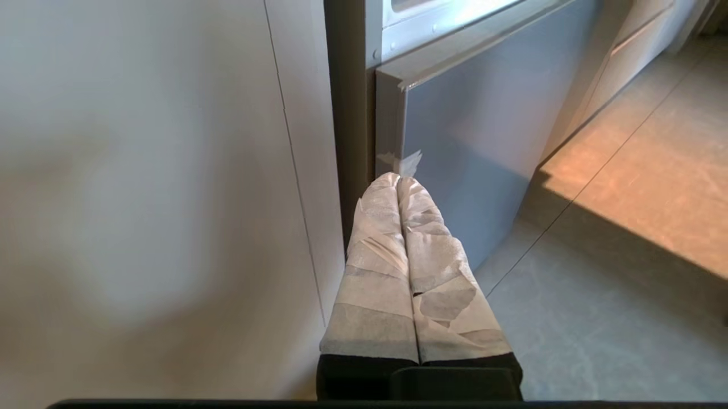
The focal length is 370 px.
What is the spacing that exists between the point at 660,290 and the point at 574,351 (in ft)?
1.222

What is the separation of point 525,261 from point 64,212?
118.8 centimetres

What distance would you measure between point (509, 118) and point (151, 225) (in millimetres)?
588

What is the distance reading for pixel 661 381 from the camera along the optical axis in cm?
93.8

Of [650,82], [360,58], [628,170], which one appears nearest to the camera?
[360,58]

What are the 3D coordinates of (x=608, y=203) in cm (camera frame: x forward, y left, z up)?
(135.5, -91.2, 1.7)

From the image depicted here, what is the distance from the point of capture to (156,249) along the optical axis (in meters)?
0.373

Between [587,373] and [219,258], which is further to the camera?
[587,373]

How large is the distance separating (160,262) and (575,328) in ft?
3.538

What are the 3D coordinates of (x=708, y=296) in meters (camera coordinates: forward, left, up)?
(1.094, -1.036, -0.264)

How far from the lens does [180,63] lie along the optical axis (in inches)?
11.58

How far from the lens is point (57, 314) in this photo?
334mm

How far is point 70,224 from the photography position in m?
0.301

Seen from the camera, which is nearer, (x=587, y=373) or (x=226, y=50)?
(x=226, y=50)

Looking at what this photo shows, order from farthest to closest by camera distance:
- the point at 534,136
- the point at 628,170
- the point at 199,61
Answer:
the point at 628,170 → the point at 534,136 → the point at 199,61

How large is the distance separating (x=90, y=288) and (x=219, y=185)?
14.8cm

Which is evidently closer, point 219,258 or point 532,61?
point 219,258

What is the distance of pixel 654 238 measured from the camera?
4.072 ft

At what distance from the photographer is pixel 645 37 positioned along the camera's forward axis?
1.540 metres

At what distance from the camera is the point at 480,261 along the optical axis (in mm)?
1125

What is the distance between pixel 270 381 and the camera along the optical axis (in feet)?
2.360

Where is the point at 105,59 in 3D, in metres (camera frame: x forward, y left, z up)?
(0.258, 0.176, 0.103)

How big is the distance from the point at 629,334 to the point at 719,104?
1.508m
